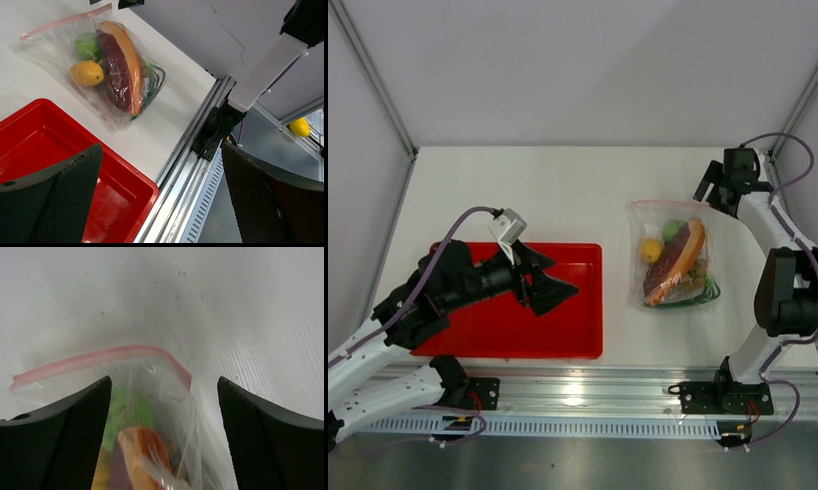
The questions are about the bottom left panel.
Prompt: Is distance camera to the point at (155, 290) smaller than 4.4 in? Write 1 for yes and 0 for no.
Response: 0

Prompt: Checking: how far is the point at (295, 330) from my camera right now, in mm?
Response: 216 mm.

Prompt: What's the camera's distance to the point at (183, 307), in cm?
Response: 23.3 cm.

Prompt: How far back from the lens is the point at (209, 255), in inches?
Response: 8.8 in.

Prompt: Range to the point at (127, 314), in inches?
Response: 9.7 in.

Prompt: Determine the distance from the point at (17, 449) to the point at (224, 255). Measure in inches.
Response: 9.8 in.

